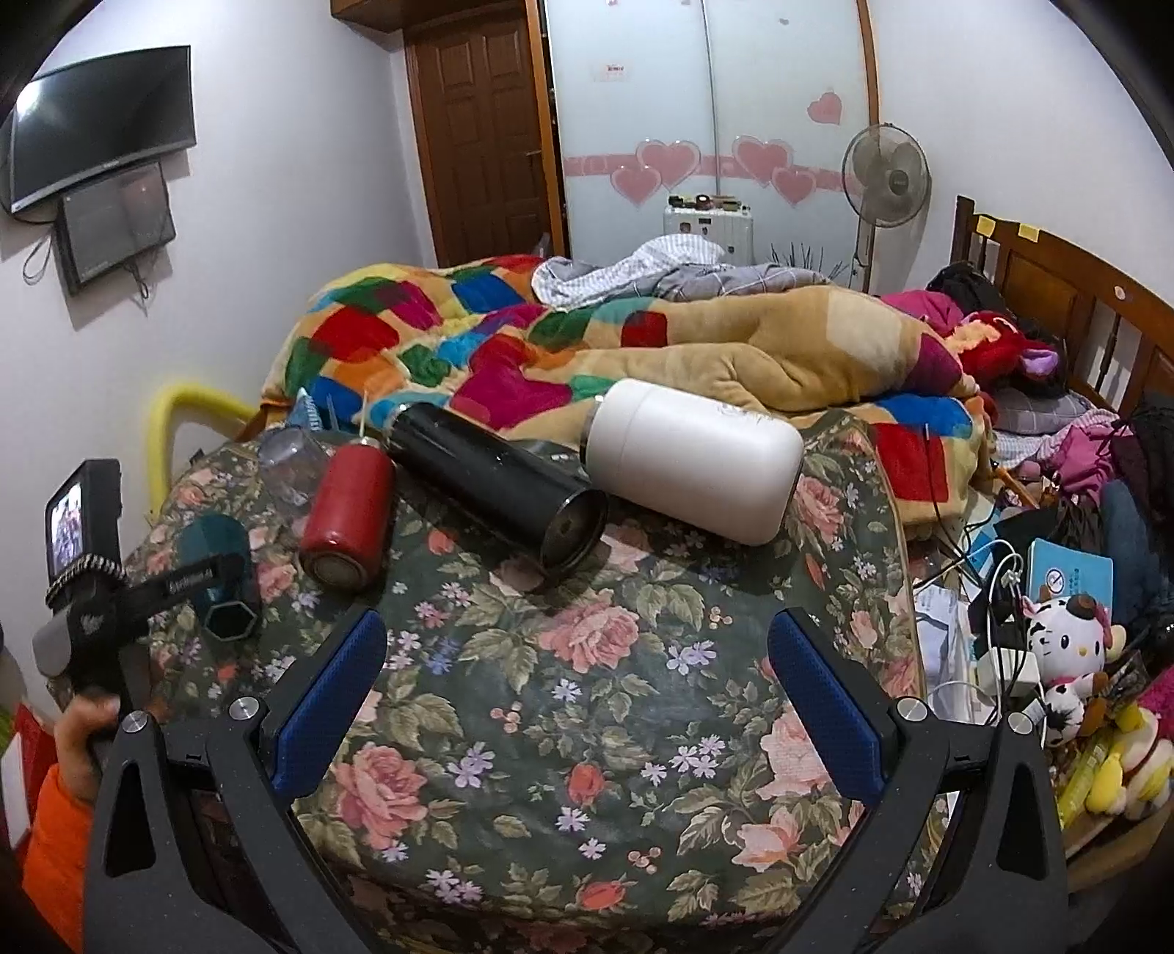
Question: Fingers open to 3.9 cm. Is the white bottle narrow enough for them?
Answer: No

Question: Taking the white bottle as the fixed target, in which direction, right or left, must the red flask travel within the frame?
Answer: Right

